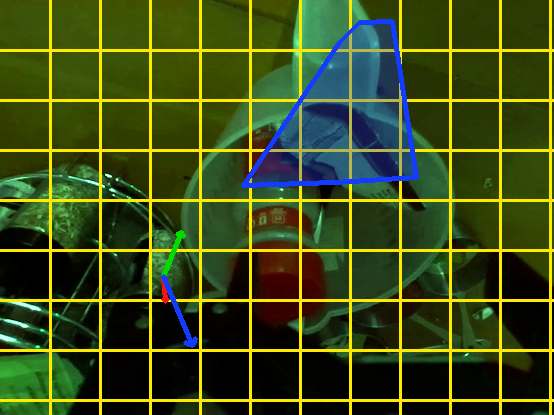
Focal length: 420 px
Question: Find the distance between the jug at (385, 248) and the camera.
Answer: 26.5 centimeters

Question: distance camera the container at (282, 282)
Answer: 20.5 centimeters

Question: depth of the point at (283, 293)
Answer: 20.9 centimeters

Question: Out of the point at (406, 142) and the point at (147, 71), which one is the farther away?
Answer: the point at (147, 71)

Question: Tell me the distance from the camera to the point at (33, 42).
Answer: 28.8 centimeters

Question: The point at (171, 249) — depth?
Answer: 32.6 centimeters

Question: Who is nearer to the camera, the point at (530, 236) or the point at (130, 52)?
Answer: the point at (130, 52)

